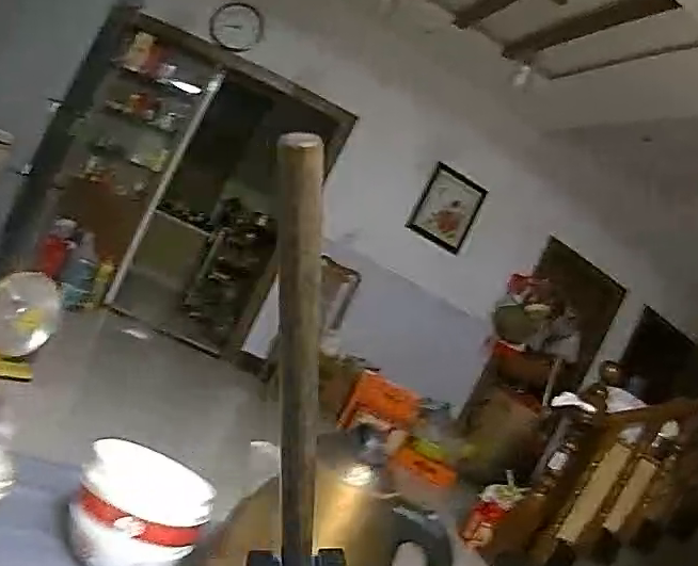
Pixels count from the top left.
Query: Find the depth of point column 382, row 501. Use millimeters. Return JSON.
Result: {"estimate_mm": 512}
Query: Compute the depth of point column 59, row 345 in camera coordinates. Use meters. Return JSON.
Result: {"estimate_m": 3.118}
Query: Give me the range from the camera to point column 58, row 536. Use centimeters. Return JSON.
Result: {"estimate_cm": 53.1}
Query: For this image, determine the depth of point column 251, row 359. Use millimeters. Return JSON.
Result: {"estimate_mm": 4685}
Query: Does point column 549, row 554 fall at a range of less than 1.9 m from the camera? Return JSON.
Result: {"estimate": false}
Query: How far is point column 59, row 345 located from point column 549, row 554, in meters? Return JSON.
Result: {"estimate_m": 2.738}
